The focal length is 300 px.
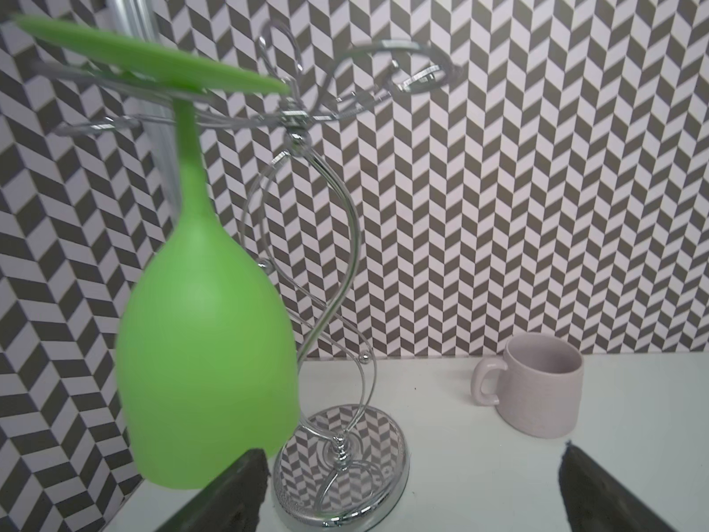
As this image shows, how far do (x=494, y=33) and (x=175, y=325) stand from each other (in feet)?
1.542

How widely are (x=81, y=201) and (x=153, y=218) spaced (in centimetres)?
9.8

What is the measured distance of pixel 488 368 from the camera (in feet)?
1.175

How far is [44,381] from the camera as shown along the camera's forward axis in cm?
33.1

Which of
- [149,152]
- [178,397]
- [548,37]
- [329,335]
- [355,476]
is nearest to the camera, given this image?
[178,397]

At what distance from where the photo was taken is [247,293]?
14.5 cm

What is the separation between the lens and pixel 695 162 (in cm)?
38.0

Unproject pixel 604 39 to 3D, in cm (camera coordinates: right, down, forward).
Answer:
(32.3, -27.5, 36.0)

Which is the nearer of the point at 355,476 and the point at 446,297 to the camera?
the point at 355,476

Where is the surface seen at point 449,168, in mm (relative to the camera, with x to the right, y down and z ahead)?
(148, -137, 441)

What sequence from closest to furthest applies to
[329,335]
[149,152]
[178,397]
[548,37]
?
[178,397]
[548,37]
[149,152]
[329,335]

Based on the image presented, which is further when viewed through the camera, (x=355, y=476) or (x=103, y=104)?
(x=103, y=104)

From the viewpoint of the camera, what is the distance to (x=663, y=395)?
35.6 cm

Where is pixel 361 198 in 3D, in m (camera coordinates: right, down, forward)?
(0.016, -0.097, 0.474)

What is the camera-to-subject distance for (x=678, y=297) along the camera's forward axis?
0.437 metres

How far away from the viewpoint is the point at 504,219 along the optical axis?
0.450 m

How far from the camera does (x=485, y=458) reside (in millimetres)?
316

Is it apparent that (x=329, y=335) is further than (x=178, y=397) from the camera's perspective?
Yes

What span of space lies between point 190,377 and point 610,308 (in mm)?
611

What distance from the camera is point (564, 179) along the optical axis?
418 millimetres

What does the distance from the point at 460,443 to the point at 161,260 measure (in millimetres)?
354

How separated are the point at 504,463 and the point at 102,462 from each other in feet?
1.536

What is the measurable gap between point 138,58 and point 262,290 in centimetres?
8.8
